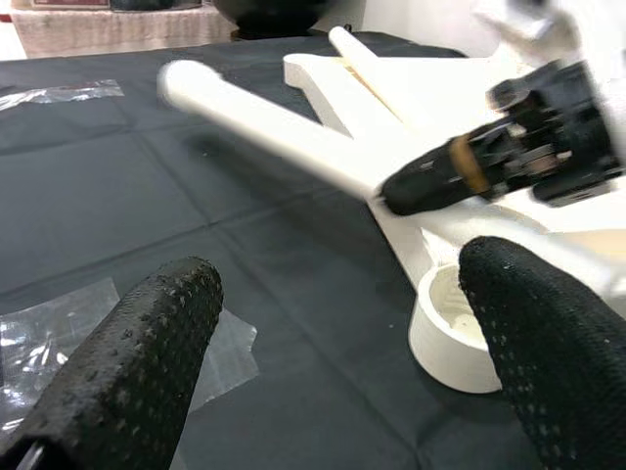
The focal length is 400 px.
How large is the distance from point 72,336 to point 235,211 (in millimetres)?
133

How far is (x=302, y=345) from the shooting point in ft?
0.665

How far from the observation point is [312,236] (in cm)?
27.5

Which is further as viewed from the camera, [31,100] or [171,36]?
[171,36]

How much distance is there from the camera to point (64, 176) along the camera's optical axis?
30.7 centimetres

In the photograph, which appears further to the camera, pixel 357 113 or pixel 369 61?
pixel 369 61

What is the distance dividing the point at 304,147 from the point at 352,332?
13.2cm

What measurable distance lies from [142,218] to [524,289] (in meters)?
0.255

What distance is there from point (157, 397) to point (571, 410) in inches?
2.66

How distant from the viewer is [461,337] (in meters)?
0.178

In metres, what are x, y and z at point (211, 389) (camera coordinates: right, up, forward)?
(-0.047, -0.070, 0.179)

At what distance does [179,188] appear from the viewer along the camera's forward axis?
309mm

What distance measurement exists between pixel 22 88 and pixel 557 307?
1.819 feet

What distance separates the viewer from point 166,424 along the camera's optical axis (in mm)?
68

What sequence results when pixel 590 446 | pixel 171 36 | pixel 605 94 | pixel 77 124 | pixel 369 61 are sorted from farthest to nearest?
pixel 171 36, pixel 369 61, pixel 77 124, pixel 605 94, pixel 590 446

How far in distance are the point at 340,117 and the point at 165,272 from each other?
1.069 ft

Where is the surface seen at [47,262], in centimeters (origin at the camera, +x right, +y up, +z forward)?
(-15.7, -1.7, 23.2)

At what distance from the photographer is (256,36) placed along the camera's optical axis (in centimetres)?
90.5

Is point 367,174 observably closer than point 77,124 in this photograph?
Yes

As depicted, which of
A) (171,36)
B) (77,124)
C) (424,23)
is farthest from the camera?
(171,36)

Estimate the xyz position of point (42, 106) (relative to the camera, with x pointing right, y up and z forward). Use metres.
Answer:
(-0.283, 0.132, 0.410)

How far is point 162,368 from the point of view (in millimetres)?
68

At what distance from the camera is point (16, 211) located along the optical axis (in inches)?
10.57
